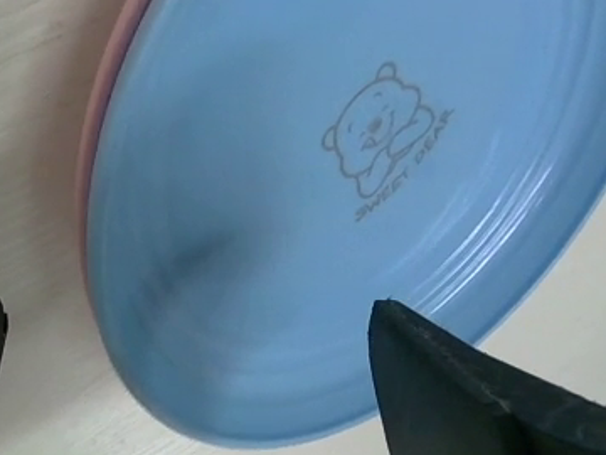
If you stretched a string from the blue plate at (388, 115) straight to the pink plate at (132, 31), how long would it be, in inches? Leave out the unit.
3

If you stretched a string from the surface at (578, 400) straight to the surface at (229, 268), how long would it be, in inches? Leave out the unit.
5

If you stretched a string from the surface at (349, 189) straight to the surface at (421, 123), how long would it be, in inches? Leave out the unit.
1

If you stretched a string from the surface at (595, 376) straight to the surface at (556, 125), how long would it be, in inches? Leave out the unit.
10

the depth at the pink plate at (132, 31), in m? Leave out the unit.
0.14

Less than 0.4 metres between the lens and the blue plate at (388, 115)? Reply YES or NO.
YES

